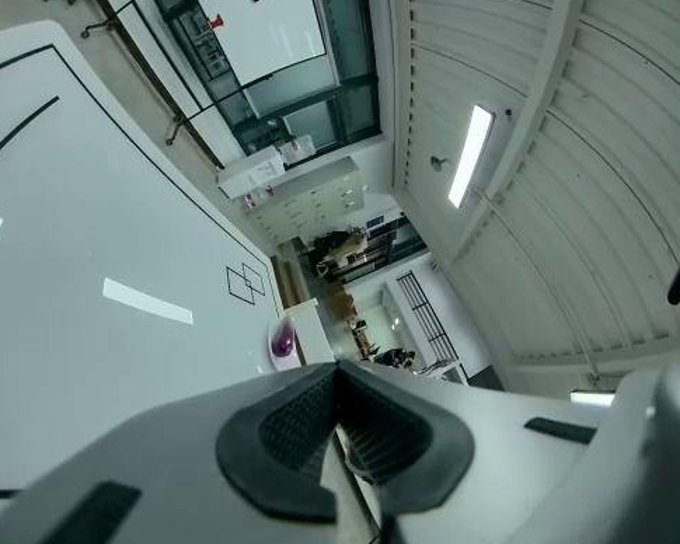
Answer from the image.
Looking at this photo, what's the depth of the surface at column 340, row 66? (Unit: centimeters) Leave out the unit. 215.1
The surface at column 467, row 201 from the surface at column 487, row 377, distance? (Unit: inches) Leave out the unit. 242.4
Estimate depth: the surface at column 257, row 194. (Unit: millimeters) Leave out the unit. 2698
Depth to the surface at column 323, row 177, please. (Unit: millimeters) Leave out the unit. 2956
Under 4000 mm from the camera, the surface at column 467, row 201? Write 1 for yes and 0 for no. 1
